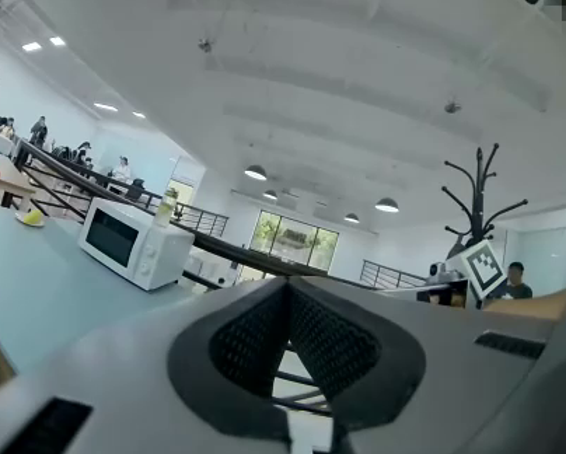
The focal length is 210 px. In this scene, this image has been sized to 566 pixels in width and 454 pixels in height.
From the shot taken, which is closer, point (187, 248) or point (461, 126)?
point (187, 248)

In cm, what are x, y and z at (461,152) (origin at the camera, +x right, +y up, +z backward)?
(341.1, 124.2, -312.3)

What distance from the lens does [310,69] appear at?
8.335 ft

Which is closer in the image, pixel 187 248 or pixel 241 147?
pixel 187 248

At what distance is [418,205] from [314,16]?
5.345 m

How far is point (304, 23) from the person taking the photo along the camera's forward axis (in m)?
1.791

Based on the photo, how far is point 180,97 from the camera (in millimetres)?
2993

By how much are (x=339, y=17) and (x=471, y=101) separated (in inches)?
88.80

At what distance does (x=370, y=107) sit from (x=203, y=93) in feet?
10.381

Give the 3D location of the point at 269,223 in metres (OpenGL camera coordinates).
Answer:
(-0.421, 0.104, -6.774)

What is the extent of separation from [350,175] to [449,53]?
12.369 ft

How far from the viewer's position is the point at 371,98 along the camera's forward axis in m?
2.749

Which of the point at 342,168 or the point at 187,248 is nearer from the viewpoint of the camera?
the point at 187,248

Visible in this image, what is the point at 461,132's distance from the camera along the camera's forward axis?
106.39 inches

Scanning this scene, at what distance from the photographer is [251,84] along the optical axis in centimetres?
314.7

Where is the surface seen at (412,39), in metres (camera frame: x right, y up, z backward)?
(1.512, 2.029, -1.560)

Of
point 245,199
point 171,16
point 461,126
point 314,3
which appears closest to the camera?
point 314,3

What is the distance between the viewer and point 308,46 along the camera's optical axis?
215.0 centimetres

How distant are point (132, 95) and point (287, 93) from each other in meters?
2.470

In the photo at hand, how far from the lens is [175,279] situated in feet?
3.114

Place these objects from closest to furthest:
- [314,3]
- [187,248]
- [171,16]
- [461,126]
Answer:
1. [187,248]
2. [314,3]
3. [171,16]
4. [461,126]

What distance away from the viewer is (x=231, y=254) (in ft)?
3.399

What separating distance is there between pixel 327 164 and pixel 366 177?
1.075 metres
